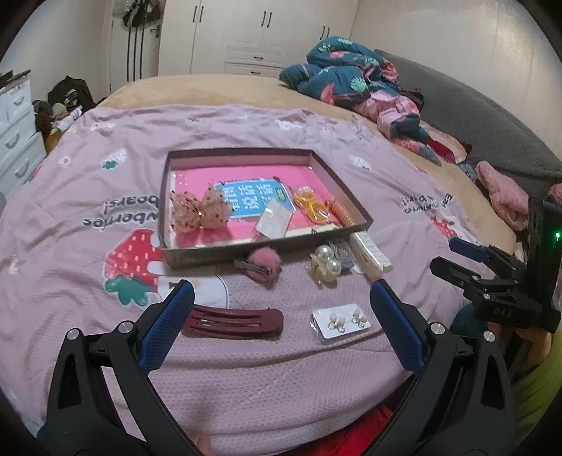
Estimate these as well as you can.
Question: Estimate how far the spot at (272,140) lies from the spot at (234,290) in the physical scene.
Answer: Roughly 38.0 cm.

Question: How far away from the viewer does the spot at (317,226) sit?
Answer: Roughly 33.9 cm.

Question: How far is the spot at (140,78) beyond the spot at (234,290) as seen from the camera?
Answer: Roughly 180.2 cm.

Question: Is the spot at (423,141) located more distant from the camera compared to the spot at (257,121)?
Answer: Yes.

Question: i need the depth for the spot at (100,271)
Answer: Roughly 19.0 cm.

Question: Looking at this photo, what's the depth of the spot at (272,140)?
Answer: Roughly 49.2 cm.

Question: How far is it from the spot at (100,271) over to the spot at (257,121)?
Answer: Roughly 53.5 cm.

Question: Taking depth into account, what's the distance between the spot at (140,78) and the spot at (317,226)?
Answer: Roughly 333.0 cm.

